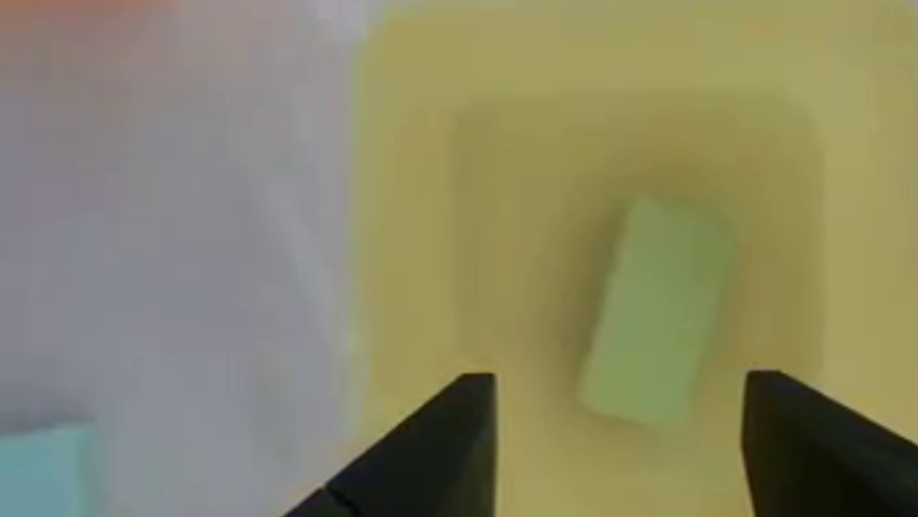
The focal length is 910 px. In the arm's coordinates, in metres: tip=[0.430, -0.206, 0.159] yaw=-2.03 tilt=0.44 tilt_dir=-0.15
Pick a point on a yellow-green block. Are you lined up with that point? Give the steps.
Yellow-green block: pixel (676, 247)
Going straight down, the gripper lands at: (668, 373)
Gap right in the picture ≈ 0.002 m
Gap up in the picture ≈ 0.034 m
Picture right, in the arm's axes = (cos(yaw), sin(yaw)) = (cos(-2.03), sin(-2.03)) = (-0.443, -0.896)
Picture up, in the arm's axes = (-sin(yaw), cos(yaw)) = (0.896, -0.443)
Move = gap right · picture right + gap up · picture up = 0.002 · (-0.443, -0.896) + 0.034 · (0.896, -0.443) = (0.030, -0.017) m
New position = tip + move = (0.430, -0.206) + (0.030, -0.017) = (0.460, -0.223) m
Length of the move = √(0.030² + (-0.017)²) = 0.034 m
Lined up (within 0.02 m)? 0.034 ≥ 0.02, so no
